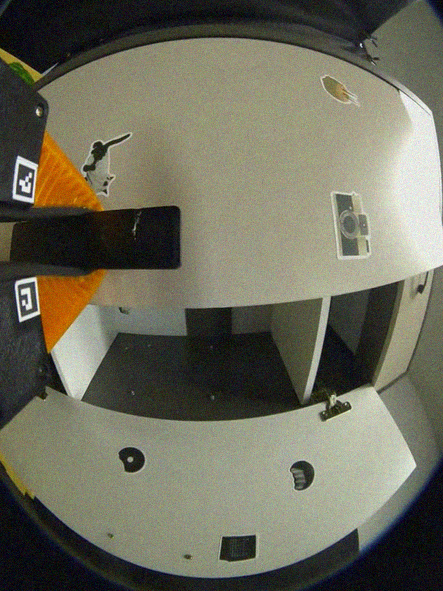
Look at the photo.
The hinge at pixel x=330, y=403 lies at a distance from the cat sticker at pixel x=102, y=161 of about 44.5 cm.
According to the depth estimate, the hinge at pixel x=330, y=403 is 32.9 cm from the camera.
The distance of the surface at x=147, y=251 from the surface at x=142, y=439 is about 31.1 cm.
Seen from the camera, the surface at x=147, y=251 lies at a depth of 10.4 cm.
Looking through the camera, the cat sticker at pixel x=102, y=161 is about 13.9 cm away.
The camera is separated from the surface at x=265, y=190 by 14.5 cm.
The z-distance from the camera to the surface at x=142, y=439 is 29.1 cm.
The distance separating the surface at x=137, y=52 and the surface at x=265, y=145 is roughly 17.5 cm.
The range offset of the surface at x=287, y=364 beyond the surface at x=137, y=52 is 31.8 cm.
